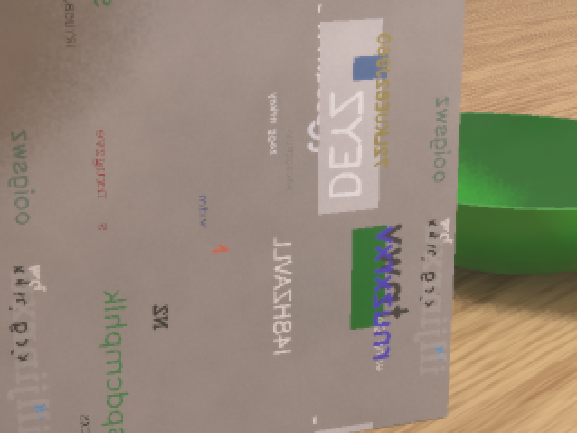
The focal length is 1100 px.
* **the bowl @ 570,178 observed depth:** 55.5 cm
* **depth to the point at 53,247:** 28.7 cm
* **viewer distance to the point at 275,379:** 32.4 cm
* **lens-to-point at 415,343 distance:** 33.9 cm
